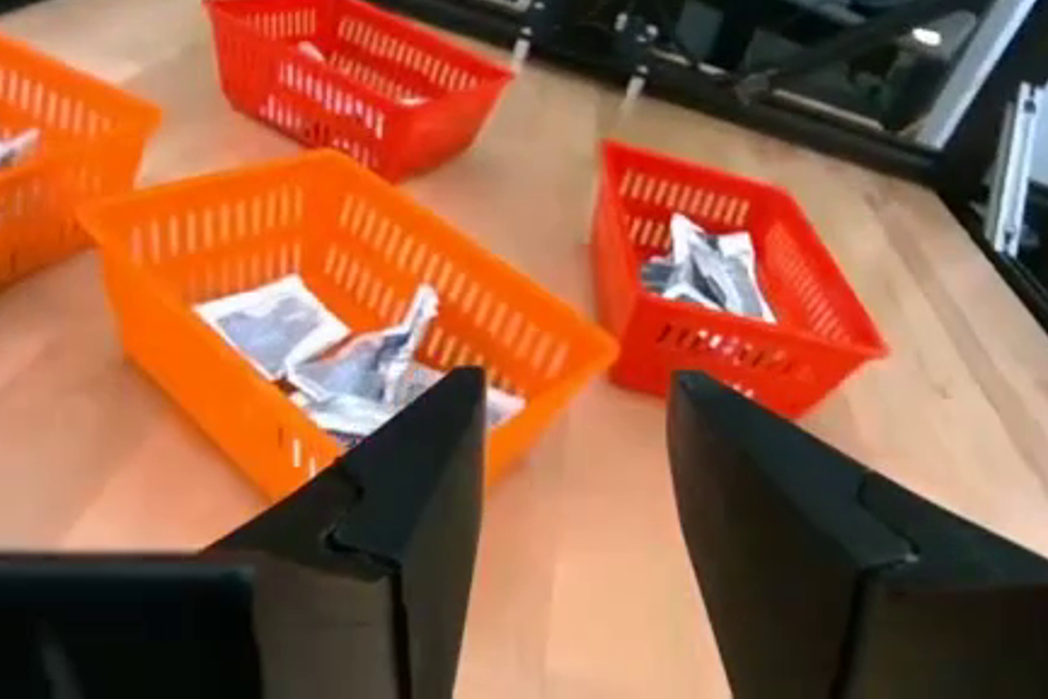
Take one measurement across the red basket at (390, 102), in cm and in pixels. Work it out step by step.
Actual span ~ 16.4 cm
Edges: (212, 18), (475, 136)
Span in the image = sqrt((475 - 212)**2 + (136 - 18)**2) = 288 px
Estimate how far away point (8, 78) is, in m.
0.336
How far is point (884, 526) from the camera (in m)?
0.064
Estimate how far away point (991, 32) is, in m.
0.662
